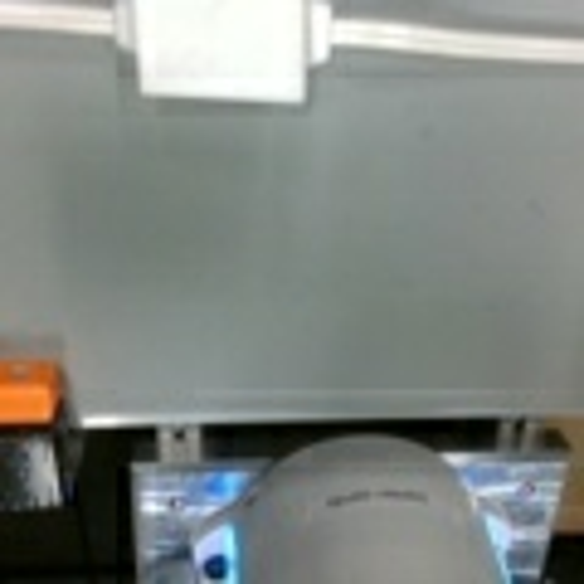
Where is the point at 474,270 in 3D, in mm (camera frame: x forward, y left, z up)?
(255, -55, 16)

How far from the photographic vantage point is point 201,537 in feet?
1.379

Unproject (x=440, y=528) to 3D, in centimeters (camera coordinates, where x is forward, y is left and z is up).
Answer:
(36.9, -6.2, -10.6)

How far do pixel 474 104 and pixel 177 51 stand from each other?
0.310 ft

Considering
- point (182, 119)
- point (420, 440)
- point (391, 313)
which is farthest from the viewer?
point (420, 440)

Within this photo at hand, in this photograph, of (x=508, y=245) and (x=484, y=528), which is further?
(x=484, y=528)

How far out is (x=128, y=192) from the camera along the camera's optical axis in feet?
0.755

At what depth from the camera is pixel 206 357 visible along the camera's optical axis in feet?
0.850

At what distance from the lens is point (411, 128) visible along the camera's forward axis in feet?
0.762

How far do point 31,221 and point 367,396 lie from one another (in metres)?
0.130

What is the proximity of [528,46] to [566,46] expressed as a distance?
0.012 m

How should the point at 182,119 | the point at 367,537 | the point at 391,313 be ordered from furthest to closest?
the point at 367,537
the point at 391,313
the point at 182,119

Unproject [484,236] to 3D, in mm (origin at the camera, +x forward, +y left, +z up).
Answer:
(250, -57, 27)

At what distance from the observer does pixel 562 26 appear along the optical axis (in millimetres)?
224

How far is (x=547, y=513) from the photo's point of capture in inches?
17.82

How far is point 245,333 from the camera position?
25.6 cm

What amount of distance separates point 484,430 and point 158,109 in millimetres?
295

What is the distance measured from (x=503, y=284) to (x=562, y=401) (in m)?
0.059

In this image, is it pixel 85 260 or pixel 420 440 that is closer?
pixel 85 260

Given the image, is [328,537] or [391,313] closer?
[391,313]

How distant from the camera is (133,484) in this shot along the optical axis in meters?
0.411

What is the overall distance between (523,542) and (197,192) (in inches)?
13.12

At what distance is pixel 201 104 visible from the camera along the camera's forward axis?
0.729 feet
